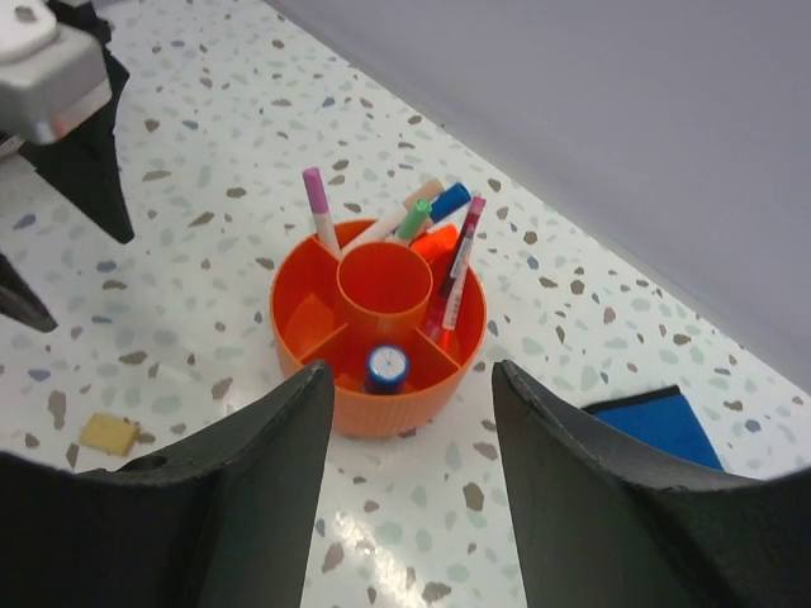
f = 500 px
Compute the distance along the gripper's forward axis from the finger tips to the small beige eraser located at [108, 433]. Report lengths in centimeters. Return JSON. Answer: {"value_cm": 7.5}
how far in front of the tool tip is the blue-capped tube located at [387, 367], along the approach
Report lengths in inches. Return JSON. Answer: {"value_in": 3.7}
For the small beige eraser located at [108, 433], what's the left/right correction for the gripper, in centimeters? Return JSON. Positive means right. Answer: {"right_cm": -21.7}
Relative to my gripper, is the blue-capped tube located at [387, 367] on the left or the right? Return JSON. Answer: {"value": "left"}
